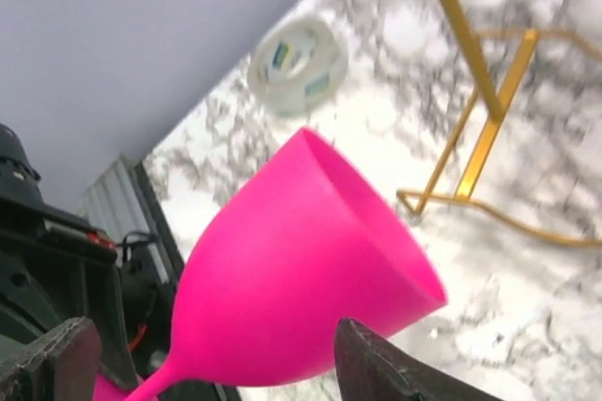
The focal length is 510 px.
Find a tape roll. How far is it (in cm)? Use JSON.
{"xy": [286, 61], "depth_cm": 61.6}
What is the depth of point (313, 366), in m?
0.186
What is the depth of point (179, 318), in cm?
20.5
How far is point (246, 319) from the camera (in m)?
0.176
